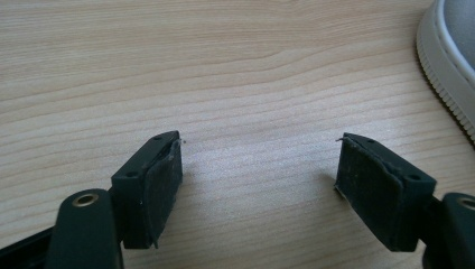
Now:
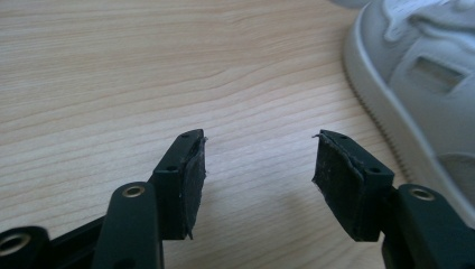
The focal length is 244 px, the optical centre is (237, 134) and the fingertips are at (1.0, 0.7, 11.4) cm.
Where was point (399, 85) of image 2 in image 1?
out of view
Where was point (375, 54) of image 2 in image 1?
[464, 39]
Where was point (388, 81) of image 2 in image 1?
out of view
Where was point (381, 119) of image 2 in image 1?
[464, 116]
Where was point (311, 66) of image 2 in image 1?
[378, 53]
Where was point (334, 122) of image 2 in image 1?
[403, 117]
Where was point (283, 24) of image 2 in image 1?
[345, 5]
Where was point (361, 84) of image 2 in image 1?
[439, 75]
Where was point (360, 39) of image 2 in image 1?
[444, 22]
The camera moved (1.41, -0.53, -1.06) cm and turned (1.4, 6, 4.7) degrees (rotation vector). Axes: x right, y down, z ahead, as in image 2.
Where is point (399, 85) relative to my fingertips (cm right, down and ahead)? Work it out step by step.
Same point in image 1: out of view, so can't triangulate
Depth ≈ 12.2 cm
Right of the camera = (x − centre x) × depth / focal length = (399 − 237) × 12.2 / 244 = 8.1 cm
Down from the camera = (y − centre y) × depth / focal length = (85 − 134) × 12.2 / 244 = -2.4 cm
From the fingertips = (right, down, depth) − fingertips = (8.1, -2.4, 12.2) − (1.0, 0.7, 11.4) = (7.1, -3.1, 0.8) cm
Is that point where the fingertips would close? no
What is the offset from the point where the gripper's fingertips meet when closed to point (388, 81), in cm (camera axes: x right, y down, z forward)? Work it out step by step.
Same point in image 1: out of view, so can't triangulate
Depth ≈ 12.8 cm
Right of the camera = (x − centre x) × depth / focal length = (388 − 237) × 12.8 / 244 = 7.9 cm
Down from the camera = (y − centre y) × depth / focal length = (81 − 134) × 12.8 / 244 = -2.8 cm
From the fingertips = (right, down, depth) − fingertips = (7.9, -2.8, 12.8) − (1.0, 0.7, 11.4) = (6.9, -3.5, 1.4) cm
Is that point where the fingertips would close? no
